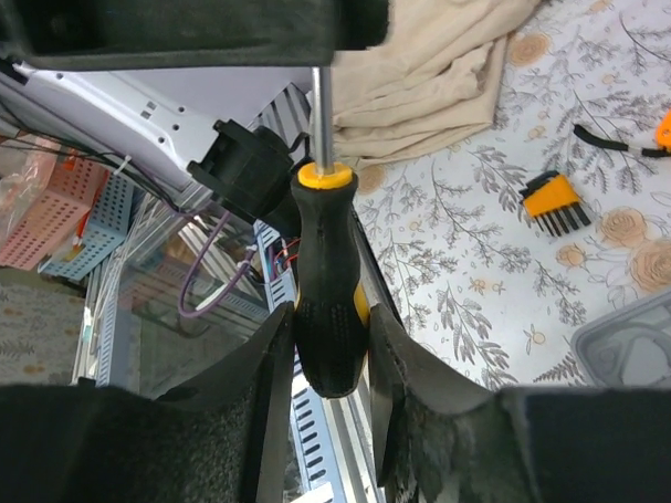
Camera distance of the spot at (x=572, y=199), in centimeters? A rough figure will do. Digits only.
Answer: 33
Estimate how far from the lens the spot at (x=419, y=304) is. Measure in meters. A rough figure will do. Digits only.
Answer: 0.38
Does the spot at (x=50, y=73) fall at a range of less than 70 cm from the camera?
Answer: yes
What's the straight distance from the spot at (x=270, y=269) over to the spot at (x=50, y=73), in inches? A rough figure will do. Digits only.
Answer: 12
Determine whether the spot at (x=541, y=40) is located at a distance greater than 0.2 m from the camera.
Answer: yes
